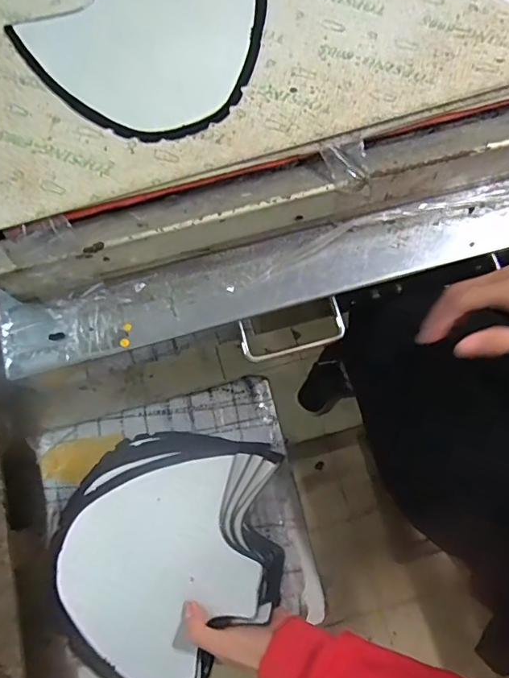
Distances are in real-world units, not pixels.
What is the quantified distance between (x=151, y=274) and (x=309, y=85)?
22.0 centimetres

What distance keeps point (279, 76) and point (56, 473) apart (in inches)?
20.09

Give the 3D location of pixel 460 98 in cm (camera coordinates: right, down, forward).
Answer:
(17.6, -20.5, 42.4)

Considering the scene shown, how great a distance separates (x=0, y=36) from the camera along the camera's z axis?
0.457 metres

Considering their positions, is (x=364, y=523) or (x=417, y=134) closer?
(x=417, y=134)

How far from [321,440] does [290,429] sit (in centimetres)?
8.2

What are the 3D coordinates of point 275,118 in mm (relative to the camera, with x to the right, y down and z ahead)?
(19, -187, 427)

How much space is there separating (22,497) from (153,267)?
0.881m

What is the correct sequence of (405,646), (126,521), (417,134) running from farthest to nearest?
(405,646), (126,521), (417,134)

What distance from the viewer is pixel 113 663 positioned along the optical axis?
0.442 meters

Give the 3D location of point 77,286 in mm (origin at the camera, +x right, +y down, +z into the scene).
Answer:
(-161, -47, 460)

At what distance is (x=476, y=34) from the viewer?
0.440 metres

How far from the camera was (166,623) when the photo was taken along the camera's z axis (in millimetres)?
455

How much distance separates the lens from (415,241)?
48.7cm

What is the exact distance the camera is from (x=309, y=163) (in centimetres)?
43.2

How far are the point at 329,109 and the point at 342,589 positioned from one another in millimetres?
1044

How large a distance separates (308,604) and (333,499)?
61.3cm

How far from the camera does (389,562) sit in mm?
1131

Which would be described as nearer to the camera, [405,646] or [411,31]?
[411,31]

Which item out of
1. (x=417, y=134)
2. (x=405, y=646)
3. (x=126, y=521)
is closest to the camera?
(x=417, y=134)

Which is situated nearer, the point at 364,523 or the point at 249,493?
the point at 249,493

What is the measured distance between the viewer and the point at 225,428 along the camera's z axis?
632 mm

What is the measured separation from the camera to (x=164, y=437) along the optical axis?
53.6 centimetres
